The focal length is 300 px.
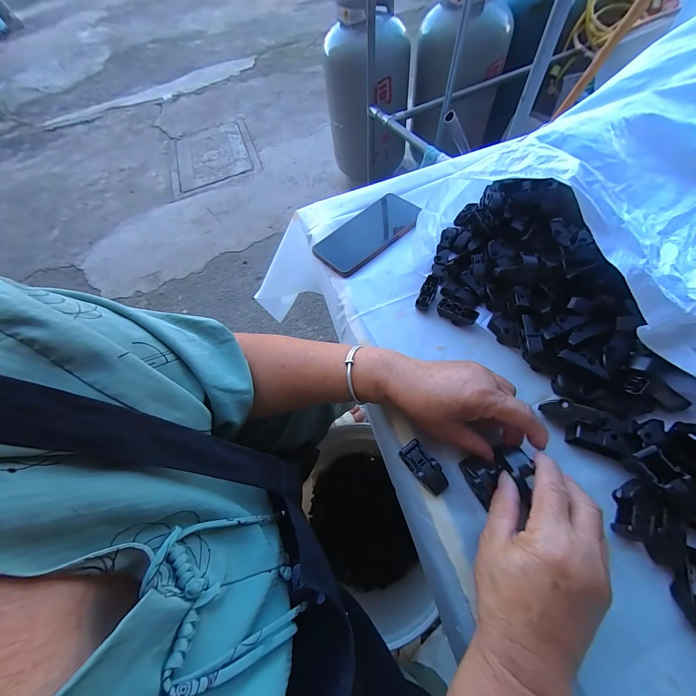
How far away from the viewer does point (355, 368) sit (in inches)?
11.09

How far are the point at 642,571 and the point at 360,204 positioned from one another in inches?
20.34

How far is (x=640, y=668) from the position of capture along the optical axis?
0.682 ft

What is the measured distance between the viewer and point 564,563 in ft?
0.590

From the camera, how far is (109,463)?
0.591 ft

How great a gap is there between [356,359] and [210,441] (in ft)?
0.468

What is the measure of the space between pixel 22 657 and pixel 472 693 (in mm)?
233

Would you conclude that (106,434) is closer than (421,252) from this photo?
Yes

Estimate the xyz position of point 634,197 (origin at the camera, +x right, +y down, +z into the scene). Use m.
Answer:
(0.245, -0.129, 0.253)

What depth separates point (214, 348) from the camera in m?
0.293

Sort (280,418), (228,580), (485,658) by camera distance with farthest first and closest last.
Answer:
1. (280,418)
2. (228,580)
3. (485,658)

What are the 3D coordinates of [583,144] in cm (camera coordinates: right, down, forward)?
(20.5, -17.7, 25.8)

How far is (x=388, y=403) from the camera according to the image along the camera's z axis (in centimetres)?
27.8

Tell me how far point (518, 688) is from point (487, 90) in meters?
1.470

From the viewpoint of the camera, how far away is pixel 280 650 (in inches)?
8.74

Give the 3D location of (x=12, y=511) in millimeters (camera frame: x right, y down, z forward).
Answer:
(-155, 75, 136)

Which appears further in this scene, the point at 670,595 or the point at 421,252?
the point at 421,252

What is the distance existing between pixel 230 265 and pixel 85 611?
1247mm

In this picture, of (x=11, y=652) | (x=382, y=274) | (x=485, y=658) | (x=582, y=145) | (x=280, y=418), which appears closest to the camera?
(x=11, y=652)

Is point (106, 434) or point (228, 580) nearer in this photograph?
point (106, 434)

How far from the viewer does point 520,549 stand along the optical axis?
0.195 meters

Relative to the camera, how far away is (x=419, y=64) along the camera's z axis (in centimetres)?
106.5

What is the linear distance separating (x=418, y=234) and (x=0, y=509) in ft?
1.363
